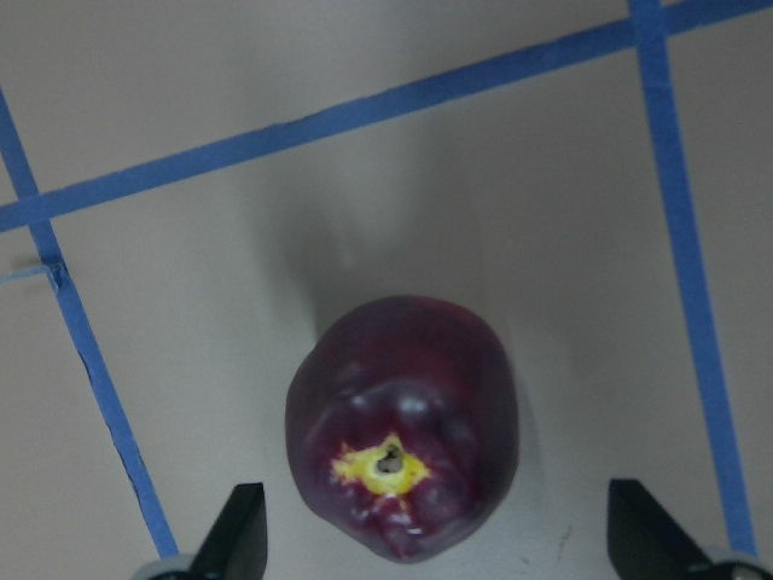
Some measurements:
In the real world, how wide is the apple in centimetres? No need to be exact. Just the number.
8
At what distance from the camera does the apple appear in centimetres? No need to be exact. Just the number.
16
